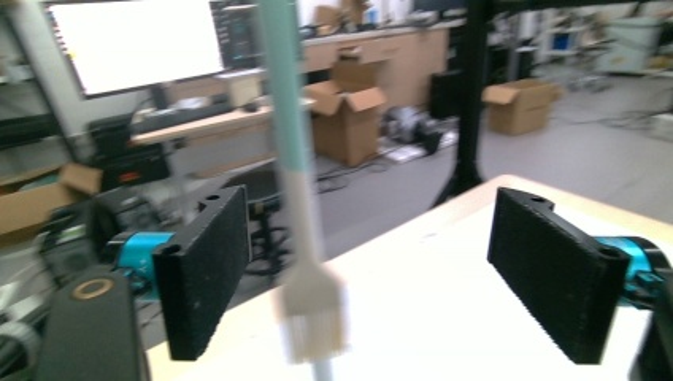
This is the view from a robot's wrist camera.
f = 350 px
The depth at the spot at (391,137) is 2.77 meters.
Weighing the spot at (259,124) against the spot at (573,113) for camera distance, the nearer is the spot at (259,124).
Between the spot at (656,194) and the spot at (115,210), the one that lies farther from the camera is the spot at (656,194).
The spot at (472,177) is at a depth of 1.48 meters.
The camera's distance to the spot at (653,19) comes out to 3.98 meters.
